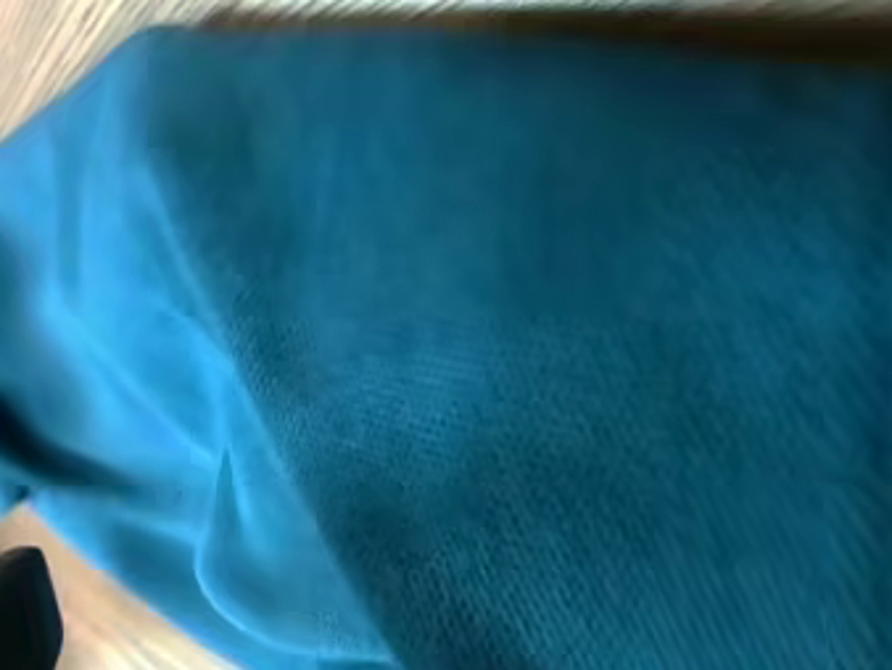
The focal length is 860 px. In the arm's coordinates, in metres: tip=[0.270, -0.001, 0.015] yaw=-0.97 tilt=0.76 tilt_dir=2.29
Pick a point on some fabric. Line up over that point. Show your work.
Fabric: at (624, 391)
Where the gripper would land: (489, 585)
Gap right in the image ≈ 0.006 m
Gap up in the image ≈ 0.023 m
Image right, in the arm's axes = (cos(yaw), sin(yaw)) = (cos(-0.97), sin(-0.97)) = (0.565, -0.825)
Image up, in the arm's axes = (-sin(yaw), cos(yaw)) = (0.825, 0.565)
Move = gap right · image right + gap up · image up = 0.006 · (0.565, -0.825) + 0.023 · (0.825, 0.565) = (0.022, 0.008) m
Target = tip + move = (0.270, -0.001) + (0.022, 0.008) = (0.292, 0.007) m
Length of the move = √(0.022² + 0.008²) = 0.023 m
Lined up before moving (within 0.02 m)? 0.023 ≥ 0.02, so no
